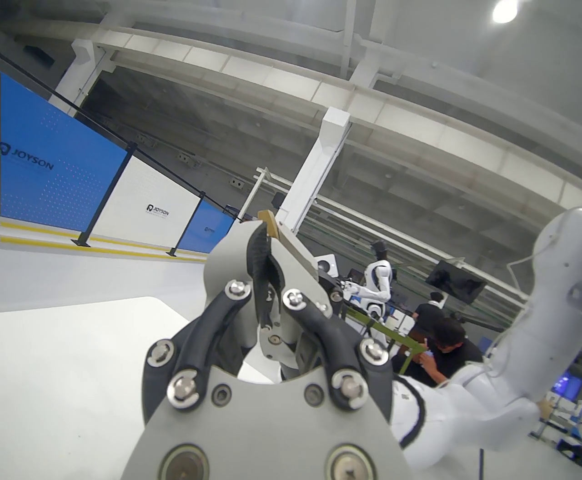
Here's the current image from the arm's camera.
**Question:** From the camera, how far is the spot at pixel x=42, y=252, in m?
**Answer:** around 1.569 m

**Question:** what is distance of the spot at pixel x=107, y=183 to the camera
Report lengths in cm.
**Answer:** around 209.4 cm

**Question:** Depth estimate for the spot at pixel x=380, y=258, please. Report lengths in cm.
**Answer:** around 259.4 cm

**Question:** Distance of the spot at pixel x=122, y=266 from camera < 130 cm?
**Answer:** no

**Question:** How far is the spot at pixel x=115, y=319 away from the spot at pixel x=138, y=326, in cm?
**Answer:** around 5.0 cm

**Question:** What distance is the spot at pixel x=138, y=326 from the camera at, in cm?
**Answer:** around 49.5 cm

